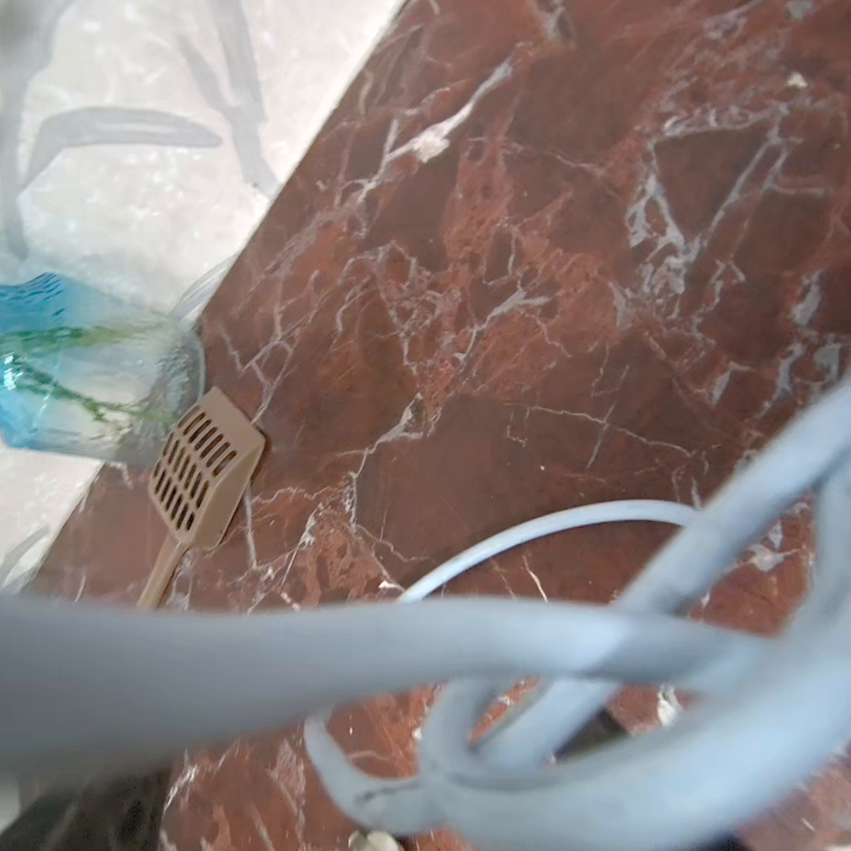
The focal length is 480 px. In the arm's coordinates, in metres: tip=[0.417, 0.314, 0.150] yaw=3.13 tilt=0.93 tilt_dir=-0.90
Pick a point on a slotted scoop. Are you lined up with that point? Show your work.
Slotted scoop: pixel (211, 453)
Going straight down, the gripper lands at: (578, 618)
Gap right in the image ≈ -0.234 m
Gap up in the image ≈ 0.084 m
Image right, in the arm's axes = (cos(yaw), sin(yaw)) = (cos(3.13), sin(3.13)) = (-1.000, 0.012)
Image up, in the arm's axes = (-sin(yaw), cos(yaw)) = (-0.012, -1.000)
Move = gap right · image right + gap up · image up = -0.234 · (-1.000, 0.012) + 0.084 · (-0.012, -1.000) = (0.233, -0.087) m
Target = tip + move = (0.417, 0.314) + (0.233, -0.087) = (0.650, 0.227) m
Length of the move = √(0.233² + (-0.087)²) = 0.249 m
Lined up (within 0.02 m)? 0.249 ≥ 0.02, so no
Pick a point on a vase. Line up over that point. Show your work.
Vase: pixel (79, 367)
Going straight down, the gripper lands at: (578, 618)
Gap right in the image ≈ -0.298 m
Gap up in the image ≈ 0.139 m
Image right, in the arm's axes = (cos(yaw), sin(yaw)) = (cos(3.13), sin(3.13)) = (-1.000, 0.012)
Image up, in the arm's axes = (-sin(yaw), cos(yaw)) = (-0.012, -1.000)
Move = gap right · image right + gap up · image up = -0.298 · (-1.000, 0.012) + 0.139 · (-0.012, -1.000) = (0.296, -0.143) m
Target = tip + move = (0.417, 0.314) + (0.296, -0.143) = (0.713, 0.171) m
Length of the move = √(0.296² + (-0.143)²) = 0.329 m
Lined up before moving (within 0.02 m)? 0.329 ≥ 0.02, so no
